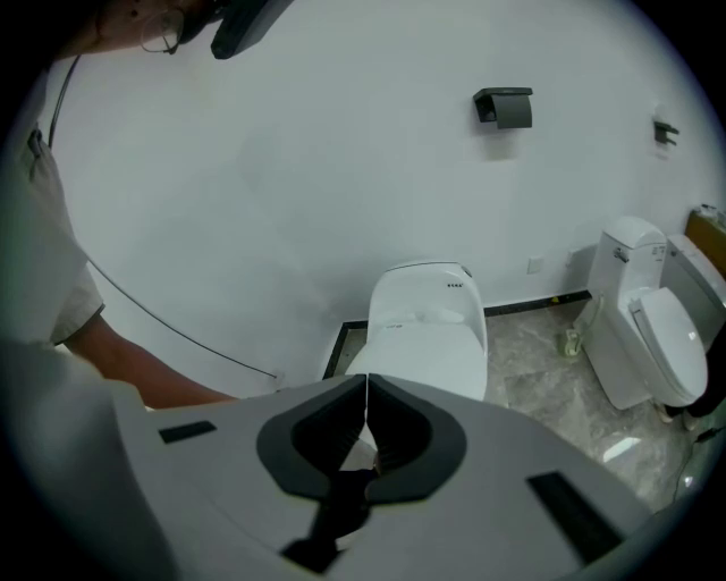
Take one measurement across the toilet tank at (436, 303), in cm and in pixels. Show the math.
Real span ≈ 37.8 cm
Endpoints: (371, 298), (482, 307)
Span in pixels = √((482 - 371)² + (307 - 298)²) = 111 px
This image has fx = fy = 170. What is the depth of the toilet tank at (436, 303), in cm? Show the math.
Depth = focal length × real span / span in pixels = 170 × 37.8 / 111 = 57.9 cm
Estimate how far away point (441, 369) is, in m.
0.45
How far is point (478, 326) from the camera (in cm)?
47.0
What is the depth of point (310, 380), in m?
0.91
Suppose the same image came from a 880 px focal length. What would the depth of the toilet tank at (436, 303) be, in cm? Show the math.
Depth = focal length × real span / span in pixels = 880 × 37.8 / 111 = 299.7 cm
